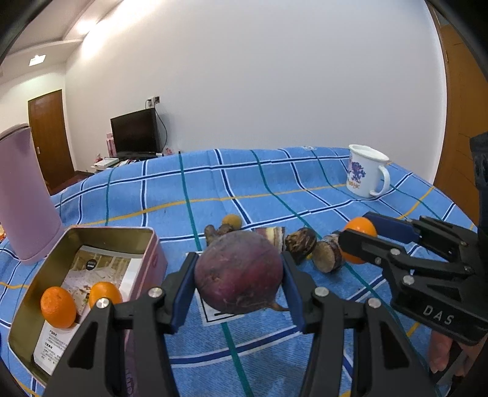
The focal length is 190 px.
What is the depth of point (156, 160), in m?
0.350
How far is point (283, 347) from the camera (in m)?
0.117
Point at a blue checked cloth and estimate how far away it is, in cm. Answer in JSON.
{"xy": [256, 353], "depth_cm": 11.5}
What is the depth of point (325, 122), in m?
1.075
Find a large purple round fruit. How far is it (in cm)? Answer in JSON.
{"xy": [239, 270], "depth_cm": 8.4}
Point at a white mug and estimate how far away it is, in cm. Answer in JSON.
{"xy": [366, 167], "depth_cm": 30.5}
